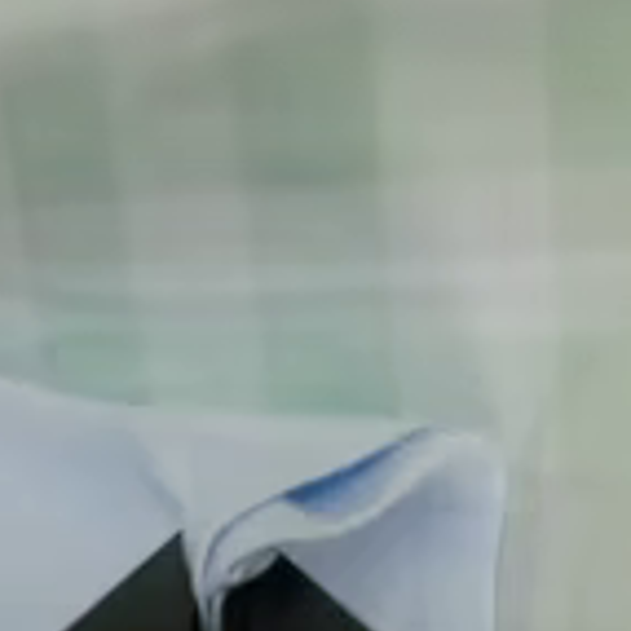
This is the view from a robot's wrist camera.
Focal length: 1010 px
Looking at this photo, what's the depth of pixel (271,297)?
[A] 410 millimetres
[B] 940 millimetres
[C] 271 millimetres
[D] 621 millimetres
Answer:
[C]
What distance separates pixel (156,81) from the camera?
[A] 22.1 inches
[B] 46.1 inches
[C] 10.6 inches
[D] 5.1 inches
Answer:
[C]
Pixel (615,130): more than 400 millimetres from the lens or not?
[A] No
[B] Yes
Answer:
[A]
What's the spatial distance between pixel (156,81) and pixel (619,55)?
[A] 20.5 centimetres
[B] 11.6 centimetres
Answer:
[B]
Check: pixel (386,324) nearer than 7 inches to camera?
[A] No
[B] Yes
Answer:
[A]
